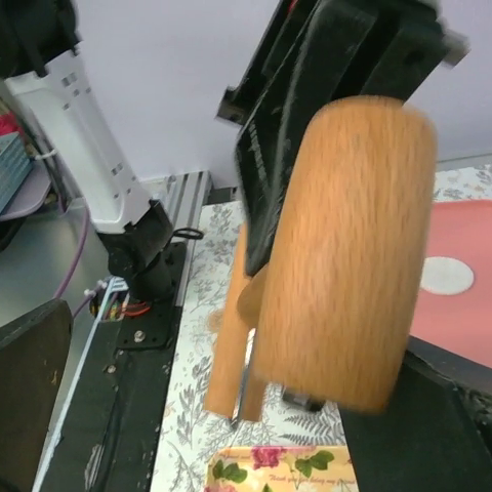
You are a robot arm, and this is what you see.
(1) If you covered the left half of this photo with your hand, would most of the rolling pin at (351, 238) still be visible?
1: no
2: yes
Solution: 2
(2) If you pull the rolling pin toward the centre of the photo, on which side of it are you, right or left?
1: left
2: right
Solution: 1
